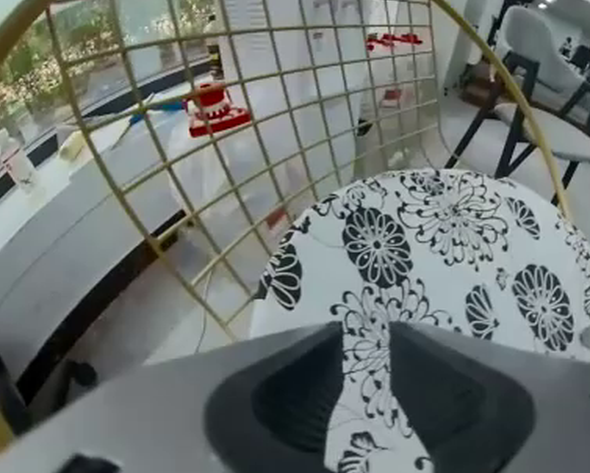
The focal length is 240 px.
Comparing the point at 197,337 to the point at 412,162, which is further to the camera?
the point at 412,162

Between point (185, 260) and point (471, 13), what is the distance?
2.012 m

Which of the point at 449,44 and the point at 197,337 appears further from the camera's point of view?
the point at 449,44

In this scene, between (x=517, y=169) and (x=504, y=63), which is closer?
(x=504, y=63)

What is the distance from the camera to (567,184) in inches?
20.43

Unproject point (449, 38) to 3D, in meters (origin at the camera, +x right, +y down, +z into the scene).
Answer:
(0.798, -1.149, 0.871)

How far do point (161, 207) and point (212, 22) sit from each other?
60.1cm

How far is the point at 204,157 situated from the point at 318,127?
0.315 m

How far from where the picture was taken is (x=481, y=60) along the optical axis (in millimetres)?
1540

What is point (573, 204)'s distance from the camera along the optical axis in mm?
713

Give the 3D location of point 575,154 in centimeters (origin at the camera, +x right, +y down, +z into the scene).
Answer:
(75.1, -21.9, 32.6)

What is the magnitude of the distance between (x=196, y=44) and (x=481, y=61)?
2.615 m

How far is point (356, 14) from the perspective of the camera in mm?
404

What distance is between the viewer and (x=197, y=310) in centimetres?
73.5

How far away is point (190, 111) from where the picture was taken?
0.438 metres

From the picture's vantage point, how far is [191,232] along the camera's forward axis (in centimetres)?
80.9

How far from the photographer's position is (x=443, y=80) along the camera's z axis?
1053 millimetres
